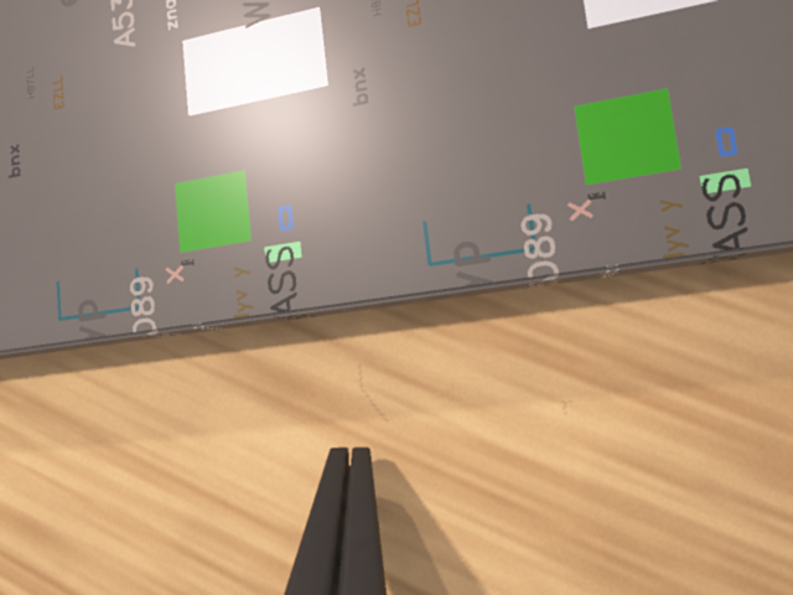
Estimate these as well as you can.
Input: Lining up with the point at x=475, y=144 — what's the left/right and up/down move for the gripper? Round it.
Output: right by 3 cm / up by 7 cm
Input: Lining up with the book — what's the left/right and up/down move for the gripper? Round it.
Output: right by 1 cm / up by 6 cm
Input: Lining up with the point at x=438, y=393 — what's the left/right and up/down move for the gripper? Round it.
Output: right by 2 cm / up by 1 cm
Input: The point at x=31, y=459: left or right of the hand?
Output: left
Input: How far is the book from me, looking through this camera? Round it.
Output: 14 cm
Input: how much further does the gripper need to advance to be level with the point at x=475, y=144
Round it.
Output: 2 cm
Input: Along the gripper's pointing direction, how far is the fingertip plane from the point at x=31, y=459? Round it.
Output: 2 cm
